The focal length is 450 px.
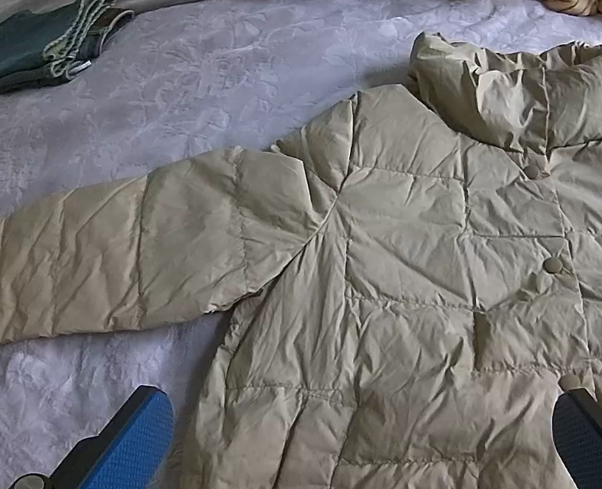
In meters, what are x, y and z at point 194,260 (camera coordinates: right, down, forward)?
(-0.084, 0.012, 0.357)

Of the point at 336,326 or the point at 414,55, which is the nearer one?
the point at 336,326

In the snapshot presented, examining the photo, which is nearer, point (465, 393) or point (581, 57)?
point (465, 393)

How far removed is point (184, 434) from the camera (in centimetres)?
31.7

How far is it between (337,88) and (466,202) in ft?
0.685

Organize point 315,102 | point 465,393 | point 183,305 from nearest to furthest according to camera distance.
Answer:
1. point 465,393
2. point 183,305
3. point 315,102

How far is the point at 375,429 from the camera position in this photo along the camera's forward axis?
27.5 cm

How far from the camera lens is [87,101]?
1.790 feet

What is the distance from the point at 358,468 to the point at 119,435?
214 mm

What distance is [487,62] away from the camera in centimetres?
41.2

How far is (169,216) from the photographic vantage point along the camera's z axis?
1.258 ft

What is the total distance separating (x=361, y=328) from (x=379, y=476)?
10.1 centimetres

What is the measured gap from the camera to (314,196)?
0.360 metres

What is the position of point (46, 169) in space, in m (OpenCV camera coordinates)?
(-0.310, -0.091, 0.488)

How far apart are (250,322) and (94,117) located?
36.5cm

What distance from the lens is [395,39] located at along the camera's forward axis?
1.677 feet

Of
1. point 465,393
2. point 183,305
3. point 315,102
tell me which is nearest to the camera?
point 465,393

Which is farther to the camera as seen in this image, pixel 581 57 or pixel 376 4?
pixel 376 4

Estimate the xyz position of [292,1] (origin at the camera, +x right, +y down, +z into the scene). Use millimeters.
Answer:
(-20, -350, 593)

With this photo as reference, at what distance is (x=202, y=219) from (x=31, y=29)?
0.603 meters

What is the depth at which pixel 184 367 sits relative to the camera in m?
0.346

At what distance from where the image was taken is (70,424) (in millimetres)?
335

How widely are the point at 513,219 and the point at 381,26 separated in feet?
1.078
